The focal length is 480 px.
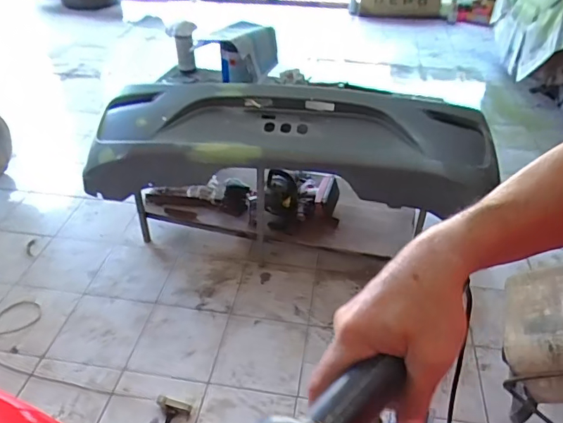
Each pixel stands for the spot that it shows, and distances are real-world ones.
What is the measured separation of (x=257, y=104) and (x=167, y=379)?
0.977 meters

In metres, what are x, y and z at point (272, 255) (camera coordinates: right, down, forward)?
(-0.037, 0.184, 1.997)

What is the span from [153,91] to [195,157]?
30.6 centimetres

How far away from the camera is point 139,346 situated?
5.411 feet

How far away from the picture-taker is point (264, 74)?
2.026 metres

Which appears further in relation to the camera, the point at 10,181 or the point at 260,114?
the point at 10,181

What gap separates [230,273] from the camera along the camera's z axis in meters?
1.961

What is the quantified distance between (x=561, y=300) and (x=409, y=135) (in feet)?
2.115

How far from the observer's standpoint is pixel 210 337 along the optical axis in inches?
65.58

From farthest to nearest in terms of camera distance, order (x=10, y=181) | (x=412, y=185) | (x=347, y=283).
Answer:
(x=10, y=181) > (x=347, y=283) > (x=412, y=185)

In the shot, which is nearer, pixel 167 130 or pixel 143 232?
pixel 167 130

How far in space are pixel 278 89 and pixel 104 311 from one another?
1031mm

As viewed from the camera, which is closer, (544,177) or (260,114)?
(544,177)

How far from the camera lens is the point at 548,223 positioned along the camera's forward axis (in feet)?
1.164

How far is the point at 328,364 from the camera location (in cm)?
32.6

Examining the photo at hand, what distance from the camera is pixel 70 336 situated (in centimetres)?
168.5

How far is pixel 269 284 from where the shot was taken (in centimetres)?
188.5

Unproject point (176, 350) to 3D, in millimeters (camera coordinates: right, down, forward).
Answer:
(-354, 470, 1614)

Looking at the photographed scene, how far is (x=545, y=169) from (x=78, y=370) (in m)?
1.590

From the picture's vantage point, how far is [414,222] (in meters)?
1.780

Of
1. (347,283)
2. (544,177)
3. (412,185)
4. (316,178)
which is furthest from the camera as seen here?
(316,178)

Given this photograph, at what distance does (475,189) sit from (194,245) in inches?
44.66

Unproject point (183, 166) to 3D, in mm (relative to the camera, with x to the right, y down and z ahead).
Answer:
(-339, -154, 1647)
